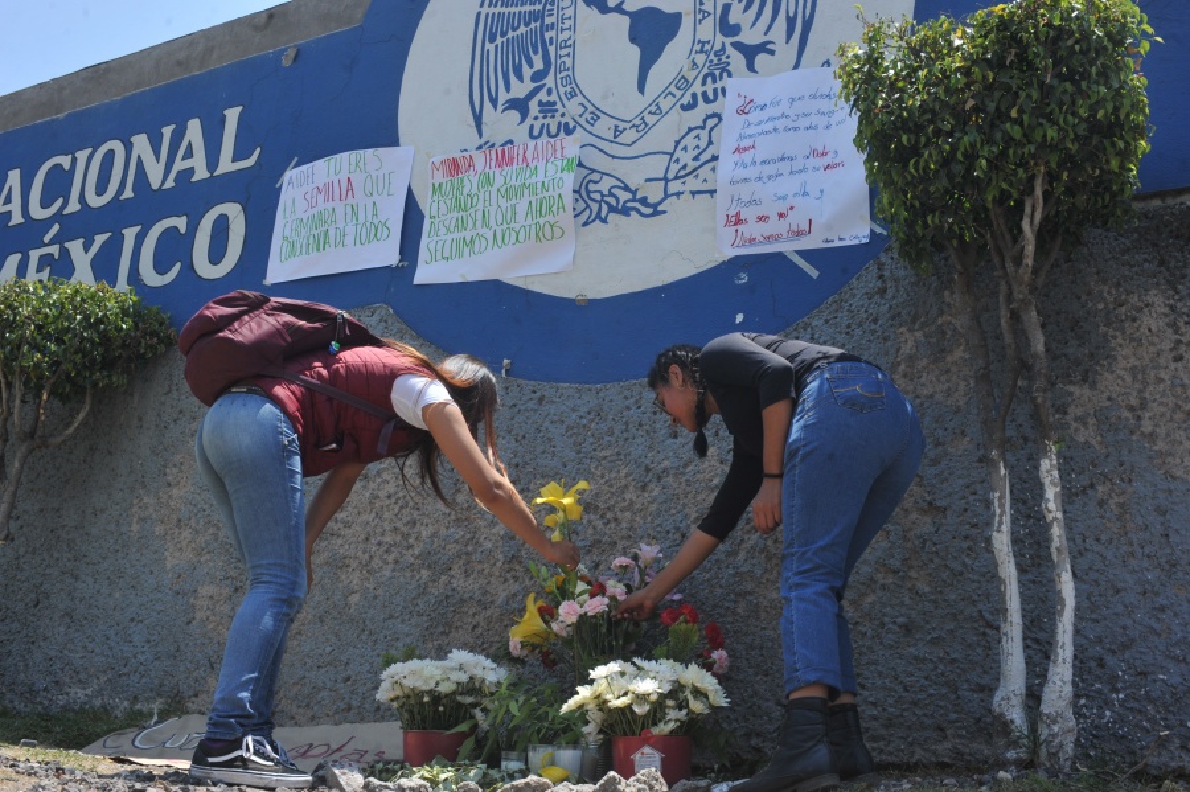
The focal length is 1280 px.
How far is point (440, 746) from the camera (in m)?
3.96
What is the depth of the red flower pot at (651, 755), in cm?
356.2
